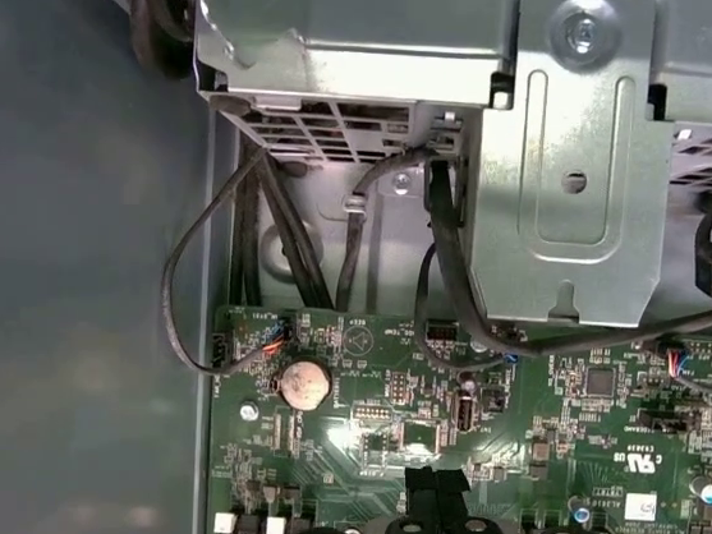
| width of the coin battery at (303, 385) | 0.8 inches. |
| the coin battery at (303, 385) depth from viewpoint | 8.1 inches. |
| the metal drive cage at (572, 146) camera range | 4.9 inches. |
